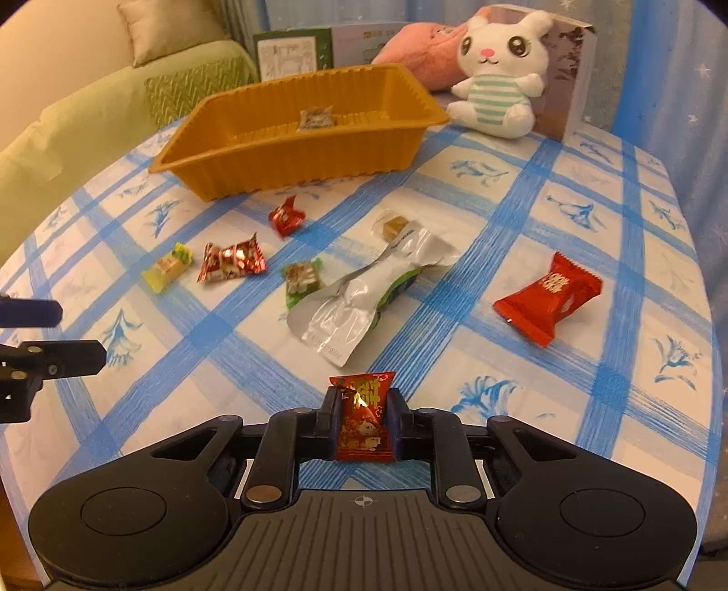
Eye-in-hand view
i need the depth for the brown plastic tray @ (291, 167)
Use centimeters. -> 29 cm
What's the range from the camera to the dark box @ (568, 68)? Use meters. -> 0.29 m
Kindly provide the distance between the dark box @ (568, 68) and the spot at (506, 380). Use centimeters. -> 41 cm
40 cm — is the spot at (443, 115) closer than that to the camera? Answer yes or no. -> yes
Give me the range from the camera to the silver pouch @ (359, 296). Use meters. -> 0.20 m
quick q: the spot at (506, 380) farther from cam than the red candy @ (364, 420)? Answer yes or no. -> yes
